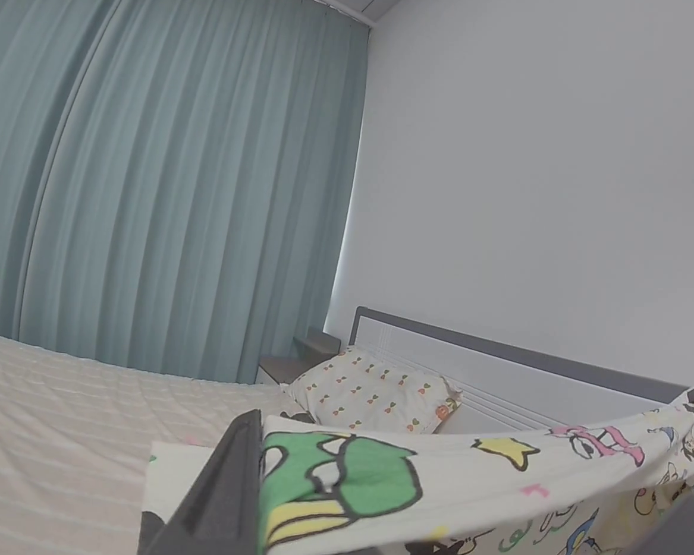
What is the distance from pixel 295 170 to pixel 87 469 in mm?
1676

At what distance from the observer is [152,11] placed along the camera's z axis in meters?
1.136

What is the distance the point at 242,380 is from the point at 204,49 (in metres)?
1.954

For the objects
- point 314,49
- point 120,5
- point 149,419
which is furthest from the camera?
point 314,49

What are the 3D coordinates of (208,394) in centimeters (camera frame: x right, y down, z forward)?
(-52.8, 48.0, 110.2)

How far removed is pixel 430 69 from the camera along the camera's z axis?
56.22 inches

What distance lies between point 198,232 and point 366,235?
906mm

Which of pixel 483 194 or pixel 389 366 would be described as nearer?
pixel 483 194

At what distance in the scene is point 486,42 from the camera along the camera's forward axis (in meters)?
1.117

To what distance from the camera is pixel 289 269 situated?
177.4cm

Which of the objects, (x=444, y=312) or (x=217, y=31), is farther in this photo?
(x=217, y=31)

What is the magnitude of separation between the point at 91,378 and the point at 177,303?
60.8cm

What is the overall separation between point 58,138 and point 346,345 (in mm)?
1843

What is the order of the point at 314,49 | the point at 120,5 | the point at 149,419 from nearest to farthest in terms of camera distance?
the point at 149,419 → the point at 120,5 → the point at 314,49

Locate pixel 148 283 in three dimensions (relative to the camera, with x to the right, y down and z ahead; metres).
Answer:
(-0.958, 0.038, 1.303)

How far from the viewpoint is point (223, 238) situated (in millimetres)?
1478

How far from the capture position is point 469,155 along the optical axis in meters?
1.184

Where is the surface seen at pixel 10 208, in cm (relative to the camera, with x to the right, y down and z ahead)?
(-151.7, -31.1, 84.7)

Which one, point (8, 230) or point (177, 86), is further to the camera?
point (177, 86)

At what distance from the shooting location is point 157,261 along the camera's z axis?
1321 millimetres

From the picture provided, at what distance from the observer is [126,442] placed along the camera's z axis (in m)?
0.621

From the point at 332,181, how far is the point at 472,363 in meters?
1.316

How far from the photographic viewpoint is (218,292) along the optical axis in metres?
1.514
